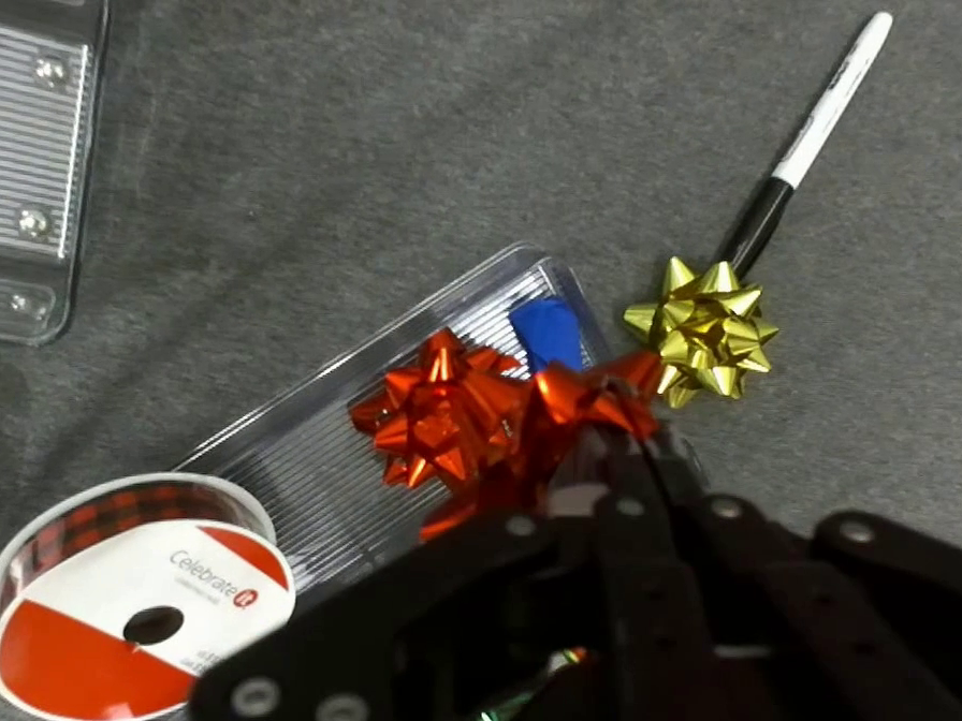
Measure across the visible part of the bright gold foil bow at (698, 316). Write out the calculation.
Real span ≈ 6.9 cm
Edge pixels: (672, 259), (736, 397)
Span in the image = √((736 − 672)² + (397 − 259)²) = 152 px
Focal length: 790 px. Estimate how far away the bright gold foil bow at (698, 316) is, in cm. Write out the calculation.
Distance = focal length × real span ÷ span in the image = 790 × 6.9 ÷ 152 = 35.9 cm
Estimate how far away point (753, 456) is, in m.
0.400
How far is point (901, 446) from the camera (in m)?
0.432
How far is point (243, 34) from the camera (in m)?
0.281
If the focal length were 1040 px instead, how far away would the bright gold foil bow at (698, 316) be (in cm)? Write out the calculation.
Distance = focal length × real span ÷ span in the image = 1040 × 6.9 ÷ 152 = 47.2 cm
